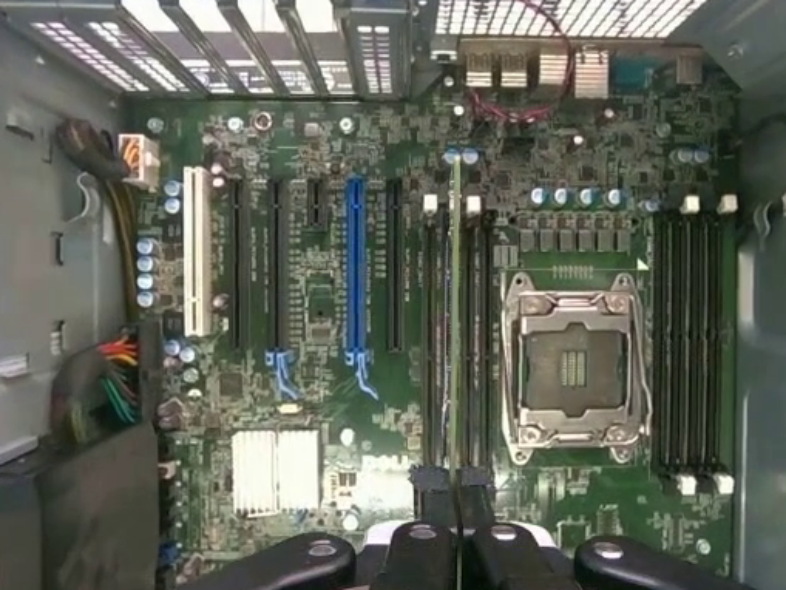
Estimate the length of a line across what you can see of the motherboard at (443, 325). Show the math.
Physical span ≈ 30.7 cm
Endpoints: (164, 329), (732, 321)
Apparent span = √((732 − 164)² + (329 − 321)²) = 568 px
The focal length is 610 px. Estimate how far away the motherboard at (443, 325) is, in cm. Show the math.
Depth = focal length × physical span ÷ apparent span = 610 × 30.7 ÷ 568 = 33.0 cm
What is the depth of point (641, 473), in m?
0.334
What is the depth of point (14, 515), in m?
0.200
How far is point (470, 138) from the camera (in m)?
0.327
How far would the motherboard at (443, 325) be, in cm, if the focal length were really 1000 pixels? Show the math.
Depth = focal length × physical span ÷ apparent span = 1000 × 30.7 ÷ 568 = 54.0 cm
